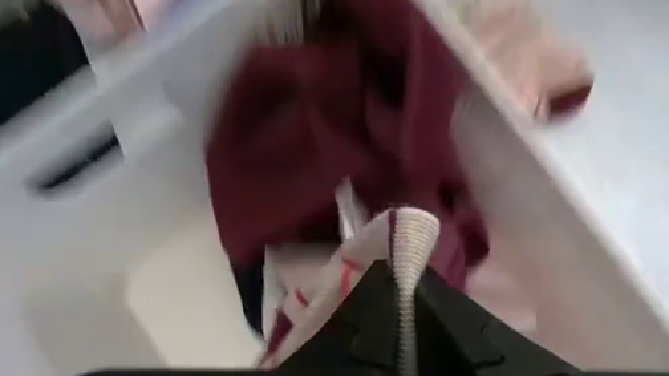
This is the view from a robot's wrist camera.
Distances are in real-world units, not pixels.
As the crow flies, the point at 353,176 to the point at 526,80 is 25.8 cm.
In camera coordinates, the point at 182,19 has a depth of 18.7 cm.
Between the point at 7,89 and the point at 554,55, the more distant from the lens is the point at 7,89.
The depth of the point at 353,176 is 20.0 cm.
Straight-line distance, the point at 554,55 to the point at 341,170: 28.8 cm.
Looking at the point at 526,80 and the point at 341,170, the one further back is the point at 526,80.
